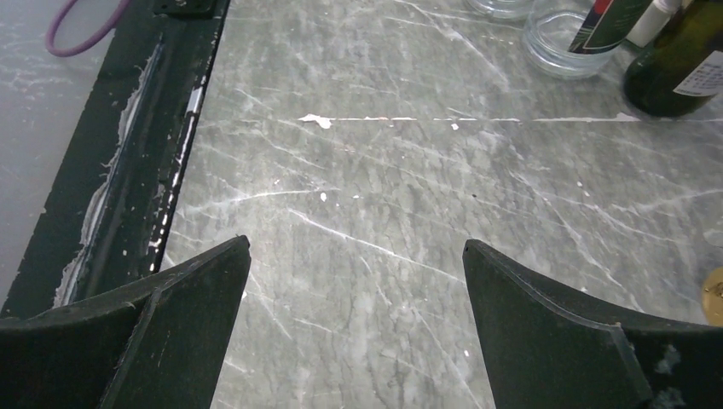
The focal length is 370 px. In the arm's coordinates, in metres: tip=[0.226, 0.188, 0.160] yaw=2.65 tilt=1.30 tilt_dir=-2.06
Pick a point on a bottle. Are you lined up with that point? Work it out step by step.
Bottle: at (673, 76)
Where the gripper would land if lowered vertically: (367, 307)
Error right in the picture ≈ 0.262 m
Error up in the picture ≈ 0.181 m
Picture right, in the arm's axes = (cos(yaw), sin(yaw)) = (cos(2.65), sin(2.65)) = (-0.882, 0.472)
Picture up, in the arm's axes = (-sin(yaw), cos(yaw)) = (-0.472, -0.882)
Move = error right × picture right + error up × picture up = 0.262 × (-0.882, 0.472) + 0.181 × (-0.472, -0.882) = (-0.317, -0.036) m
Goal = tip + move = (0.226, 0.188) + (-0.317, -0.036) = (-0.091, 0.152) m
Distance to move = √((-0.317)² + (-0.036)²) = 0.319 m
Lined up (within 0.02 m)? 0.319 ≥ 0.02, so no
